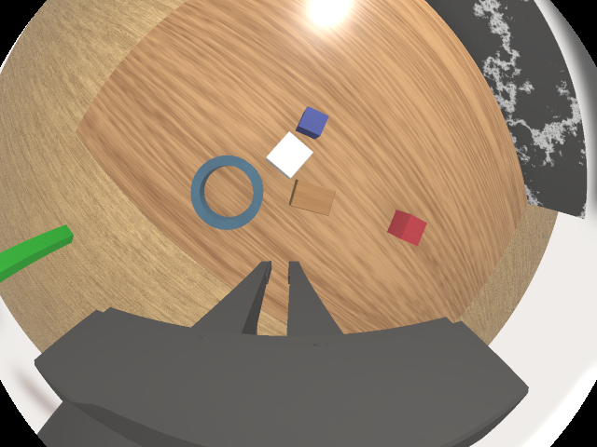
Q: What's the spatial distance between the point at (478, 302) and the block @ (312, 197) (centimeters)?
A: 269.3 centimeters
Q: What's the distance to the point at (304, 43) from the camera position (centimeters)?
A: 25.2 centimeters
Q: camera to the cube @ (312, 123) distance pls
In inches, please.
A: 10.2 inches
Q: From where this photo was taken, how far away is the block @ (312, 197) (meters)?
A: 0.291 meters
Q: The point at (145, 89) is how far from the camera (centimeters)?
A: 22.8 centimeters
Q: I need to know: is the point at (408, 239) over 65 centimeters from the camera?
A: no
